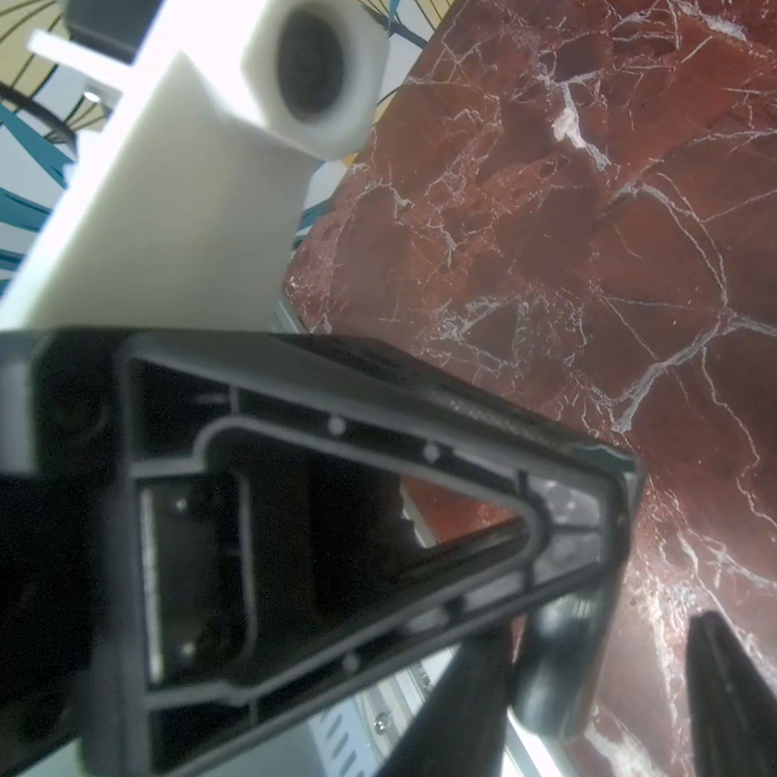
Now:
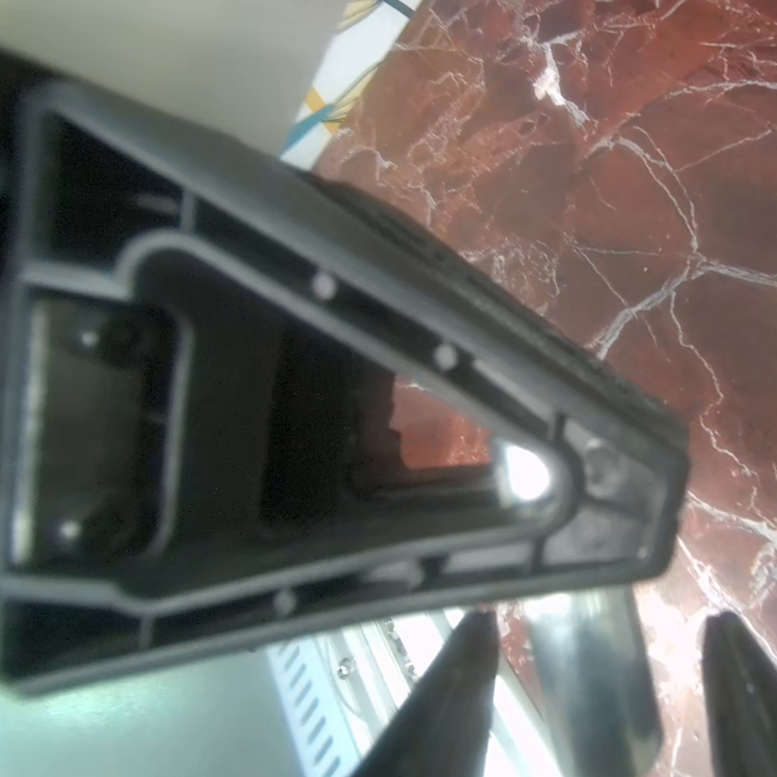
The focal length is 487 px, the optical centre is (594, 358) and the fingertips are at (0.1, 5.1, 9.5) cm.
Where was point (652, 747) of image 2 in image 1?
out of view
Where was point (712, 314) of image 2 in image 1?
[745, 372]
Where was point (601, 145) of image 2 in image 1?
[624, 191]
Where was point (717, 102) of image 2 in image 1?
[743, 151]
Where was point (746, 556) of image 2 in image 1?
out of view
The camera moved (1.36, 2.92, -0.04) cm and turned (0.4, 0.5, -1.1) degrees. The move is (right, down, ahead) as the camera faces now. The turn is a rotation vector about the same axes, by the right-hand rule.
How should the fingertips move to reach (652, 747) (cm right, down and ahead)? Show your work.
In image 1: out of view, so can't triangulate
Estimated depth ~ 8.5 cm
Right of the camera ~ 1.0 cm
Down from the camera ~ 6.3 cm
Offset = (right, down, depth) - fingertips = (1.0, 6.3, 8.5) - (0.1, 5.1, 9.5) = (0.9, 1.2, -1.0) cm
Between the fingers? yes
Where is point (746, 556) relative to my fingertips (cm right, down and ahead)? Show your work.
In image 1: out of view, so can't triangulate
Estimated depth ~ 20.0 cm
Right of the camera ~ 6.2 cm
Down from the camera ~ 7.6 cm
Offset = (right, down, depth) - fingertips = (6.2, 7.6, 20.0) - (0.1, 5.1, 9.5) = (6.1, 2.5, 10.5) cm
Between the fingers? no
